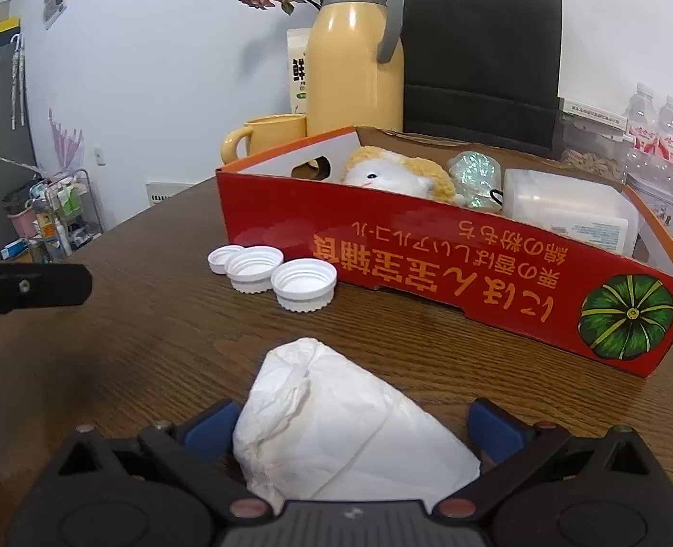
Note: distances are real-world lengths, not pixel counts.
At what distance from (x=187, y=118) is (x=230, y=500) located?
1.100 meters

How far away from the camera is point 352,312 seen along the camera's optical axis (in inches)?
8.46

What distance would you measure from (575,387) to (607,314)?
0.044m

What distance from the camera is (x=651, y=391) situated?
0.465 feet

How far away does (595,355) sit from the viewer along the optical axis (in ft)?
0.540

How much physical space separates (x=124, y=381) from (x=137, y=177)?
4.215 ft

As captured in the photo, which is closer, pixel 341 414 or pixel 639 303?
pixel 341 414

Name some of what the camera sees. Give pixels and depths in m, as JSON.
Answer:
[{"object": "plastic tub", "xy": [569, 209], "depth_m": 0.167}, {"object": "brown wooden desk", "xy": [139, 338], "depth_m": 0.202}, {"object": "crumpled white paper wad", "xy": [340, 429], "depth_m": 0.112}, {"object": "red cardboard box", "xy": [450, 257], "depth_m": 0.189}, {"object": "plush toy", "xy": [397, 176], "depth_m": 0.237}]

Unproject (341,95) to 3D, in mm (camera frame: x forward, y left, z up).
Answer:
(429, -5, 236)

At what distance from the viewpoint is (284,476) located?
10.3 centimetres

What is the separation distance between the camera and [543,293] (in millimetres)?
168

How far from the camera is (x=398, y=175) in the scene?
23.9cm

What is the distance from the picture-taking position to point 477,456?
0.115 meters

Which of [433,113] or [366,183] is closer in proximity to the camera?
[366,183]

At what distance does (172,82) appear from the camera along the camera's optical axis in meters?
0.889

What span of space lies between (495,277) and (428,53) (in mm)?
468

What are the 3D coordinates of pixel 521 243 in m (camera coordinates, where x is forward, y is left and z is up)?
(0.163, -0.093, 0.017)

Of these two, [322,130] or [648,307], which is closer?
[648,307]
